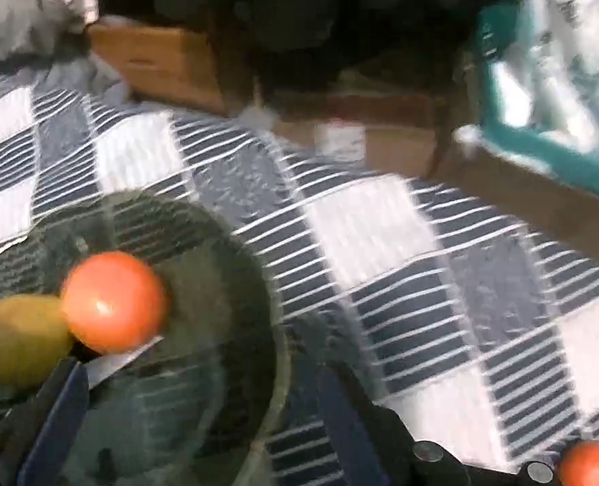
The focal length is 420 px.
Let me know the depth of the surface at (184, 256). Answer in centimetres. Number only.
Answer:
28.9
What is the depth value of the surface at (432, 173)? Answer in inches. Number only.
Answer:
25.7
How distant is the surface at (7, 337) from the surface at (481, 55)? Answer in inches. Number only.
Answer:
21.8
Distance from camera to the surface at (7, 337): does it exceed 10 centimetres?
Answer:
yep
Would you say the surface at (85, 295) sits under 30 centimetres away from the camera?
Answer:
yep
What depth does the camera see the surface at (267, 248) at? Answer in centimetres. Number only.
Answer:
28.3
